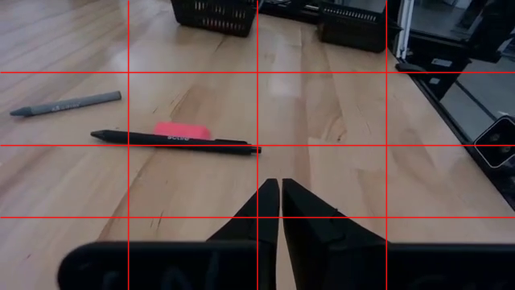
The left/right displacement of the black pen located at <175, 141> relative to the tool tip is 8.3 cm to the left.
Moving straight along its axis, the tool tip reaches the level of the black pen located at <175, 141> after 11.9 cm.
